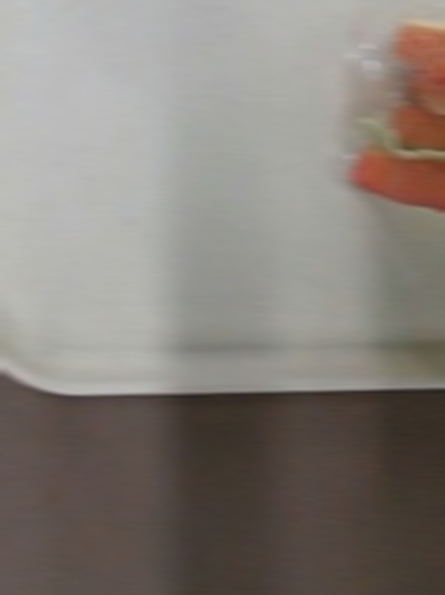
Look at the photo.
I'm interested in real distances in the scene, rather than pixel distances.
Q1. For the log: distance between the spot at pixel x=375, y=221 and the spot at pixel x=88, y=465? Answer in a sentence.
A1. From the spot at pixel x=375, y=221 to the spot at pixel x=88, y=465 it is 11.1cm.

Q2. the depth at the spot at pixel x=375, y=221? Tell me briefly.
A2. The spot at pixel x=375, y=221 is at a depth of 26.7cm.

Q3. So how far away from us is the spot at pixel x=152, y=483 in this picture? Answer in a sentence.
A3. The range from the camera to the spot at pixel x=152, y=483 is 27.2cm.

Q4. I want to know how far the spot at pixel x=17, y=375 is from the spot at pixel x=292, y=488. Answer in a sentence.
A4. Between the spot at pixel x=17, y=375 and the spot at pixel x=292, y=488, the distance is 9.0cm.

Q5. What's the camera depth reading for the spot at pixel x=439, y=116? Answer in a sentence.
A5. Measured from the camera, the spot at pixel x=439, y=116 is 23.3cm away.

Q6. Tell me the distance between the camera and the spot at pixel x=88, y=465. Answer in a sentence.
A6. From the viewpoint of this photo, the spot at pixel x=88, y=465 is 26.8cm away.

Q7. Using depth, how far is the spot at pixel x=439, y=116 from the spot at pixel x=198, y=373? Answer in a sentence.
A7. From the spot at pixel x=439, y=116 to the spot at pixel x=198, y=373 it is 10.0cm.

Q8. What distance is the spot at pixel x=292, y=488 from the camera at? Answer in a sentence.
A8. Relative to the camera, the spot at pixel x=292, y=488 sits at a depth of 27.9cm.

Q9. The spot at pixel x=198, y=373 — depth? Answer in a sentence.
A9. From the lens, the spot at pixel x=198, y=373 is about 26.4cm away.

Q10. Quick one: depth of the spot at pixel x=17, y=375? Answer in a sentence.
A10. The camera sees the spot at pixel x=17, y=375 at a depth of 25.2cm.

